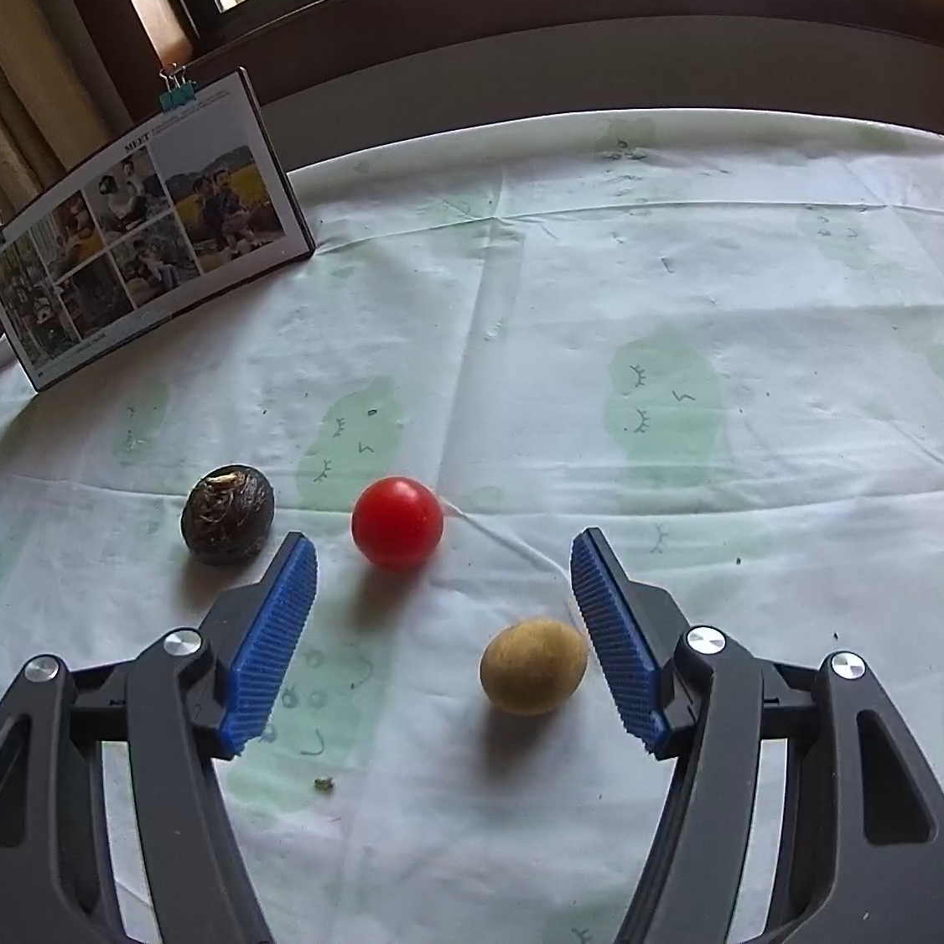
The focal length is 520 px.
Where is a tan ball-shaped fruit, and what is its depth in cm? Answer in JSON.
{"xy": [534, 661], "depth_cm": 11.3}
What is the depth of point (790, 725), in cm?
5.8
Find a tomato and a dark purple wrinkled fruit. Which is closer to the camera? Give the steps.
Tomato: pixel (399, 518), depth ≈ 15.3 cm
Dark purple wrinkled fruit: pixel (231, 506), depth ≈ 17.7 cm
Compare the depths: 15.3 < 17.7
Closer: tomato
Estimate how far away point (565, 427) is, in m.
0.182
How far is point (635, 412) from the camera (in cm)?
17.7
